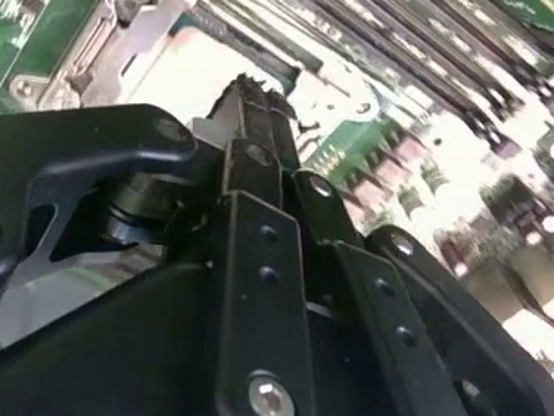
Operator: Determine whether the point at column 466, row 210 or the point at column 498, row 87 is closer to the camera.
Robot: The point at column 498, row 87, I think.
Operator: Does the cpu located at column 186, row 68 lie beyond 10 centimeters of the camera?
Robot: yes
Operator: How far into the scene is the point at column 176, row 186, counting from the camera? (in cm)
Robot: It's roughly 10.7 centimeters from the lens.
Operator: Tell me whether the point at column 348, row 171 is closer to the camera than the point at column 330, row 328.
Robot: no
